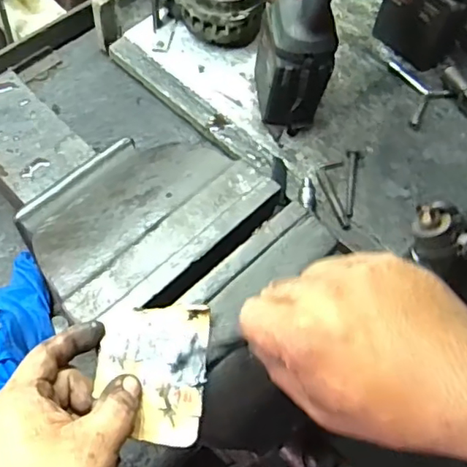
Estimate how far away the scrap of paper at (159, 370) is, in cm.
39.7
